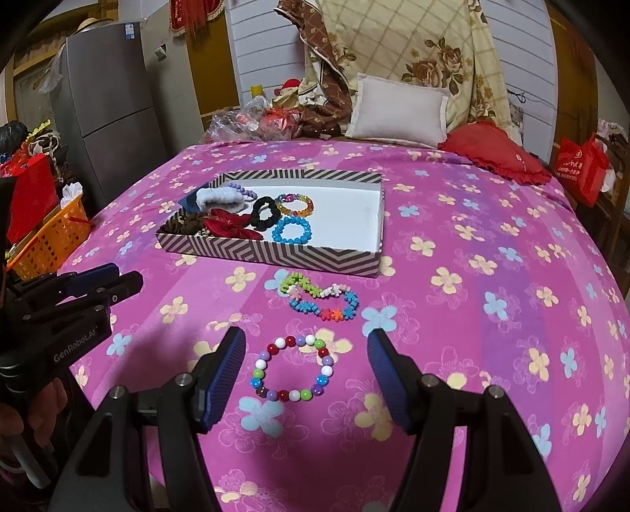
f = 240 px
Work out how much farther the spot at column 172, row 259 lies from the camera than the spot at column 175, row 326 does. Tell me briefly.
Around 0.092 m deeper.
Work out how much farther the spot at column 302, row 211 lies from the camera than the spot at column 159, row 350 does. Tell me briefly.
Around 0.149 m deeper.
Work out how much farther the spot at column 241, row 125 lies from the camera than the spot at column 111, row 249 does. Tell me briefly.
Around 0.557 m deeper.
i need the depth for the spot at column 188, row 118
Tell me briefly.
1.329 m.
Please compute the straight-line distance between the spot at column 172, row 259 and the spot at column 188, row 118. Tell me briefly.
Looks like 1.581 m.
